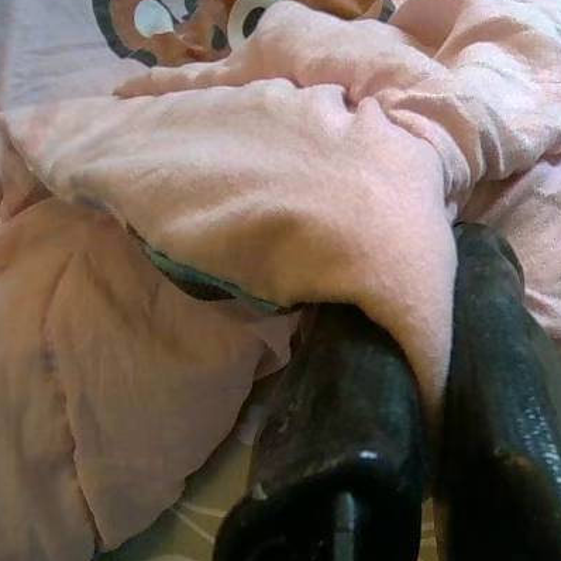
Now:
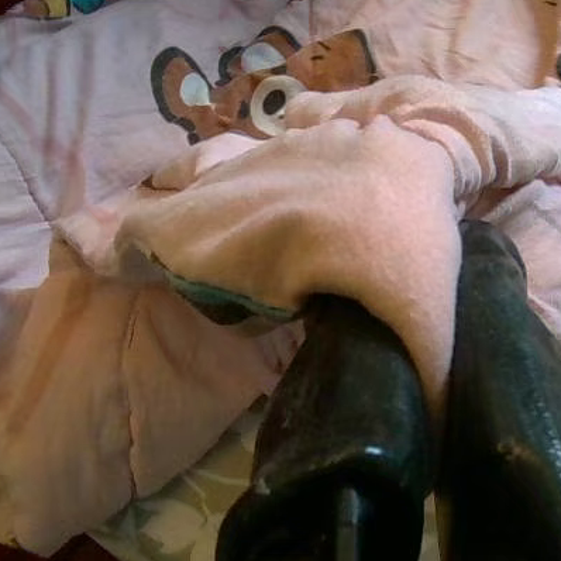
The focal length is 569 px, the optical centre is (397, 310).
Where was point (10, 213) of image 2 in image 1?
out of view
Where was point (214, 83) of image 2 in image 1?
[181, 18]
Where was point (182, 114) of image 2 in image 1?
[139, 47]
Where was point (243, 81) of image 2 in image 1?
[213, 0]
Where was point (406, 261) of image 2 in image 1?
moved
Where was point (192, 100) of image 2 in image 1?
[150, 30]
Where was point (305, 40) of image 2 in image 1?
out of view
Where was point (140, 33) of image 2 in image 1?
out of view
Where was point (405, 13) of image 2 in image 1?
out of view
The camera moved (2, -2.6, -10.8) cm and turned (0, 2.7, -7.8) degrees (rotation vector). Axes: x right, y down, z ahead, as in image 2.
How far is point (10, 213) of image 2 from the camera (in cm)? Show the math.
Match in image 1: out of view, so can't triangulate
Estimated depth: about 34.2 cm
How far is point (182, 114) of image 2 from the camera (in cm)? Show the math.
Match in image 1: (139, 47)
Lens distortion: small
Without the rotation = (139, 47) rotated by (0, -2.7, 7.8) degrees = (145, 6)
Disparity in y = 6 - 114 = -108 px
Pixels from centre = 6 - 310 = -304 px
Depth = (focal length * move down - pixels from centre * move ahead) / disparity = (569 * (-2.6) - (-304) * (-10.8)) / (-108) = (-1479.4 - 3283.2) / (-108) = -4762.6 / (-108) = 44.1 cm
